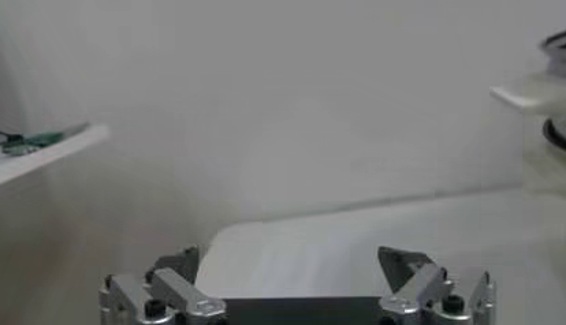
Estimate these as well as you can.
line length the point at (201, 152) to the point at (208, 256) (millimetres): 177
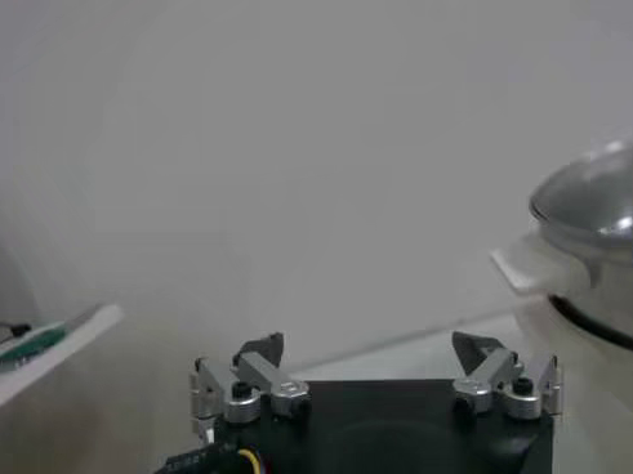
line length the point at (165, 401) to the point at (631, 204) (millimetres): 740
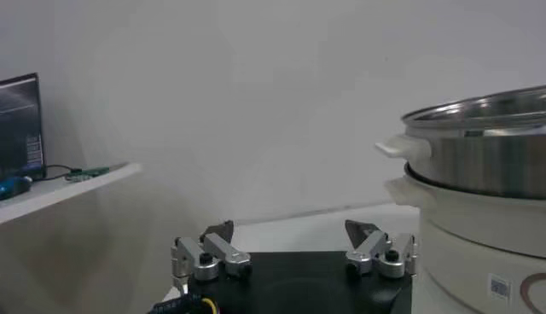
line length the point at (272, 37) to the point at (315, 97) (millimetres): 167
